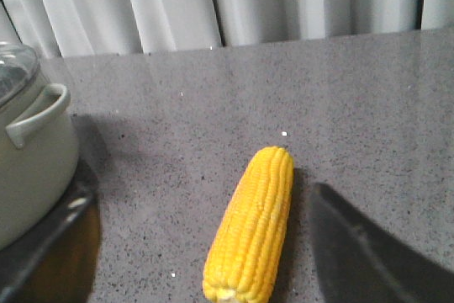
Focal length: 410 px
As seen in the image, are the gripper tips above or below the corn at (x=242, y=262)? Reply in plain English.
In the image, the gripper tips are above the corn at (x=242, y=262).

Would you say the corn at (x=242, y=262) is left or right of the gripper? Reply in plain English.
Right, that's it.

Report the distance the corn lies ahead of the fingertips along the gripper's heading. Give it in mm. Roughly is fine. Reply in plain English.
About 126 mm, forward only.

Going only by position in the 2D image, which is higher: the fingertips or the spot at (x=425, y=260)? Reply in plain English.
In the 2D image, the fingertips appear higher than the spot at (x=425, y=260).

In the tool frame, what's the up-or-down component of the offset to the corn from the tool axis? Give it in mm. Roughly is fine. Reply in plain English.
Just 130 mm down.

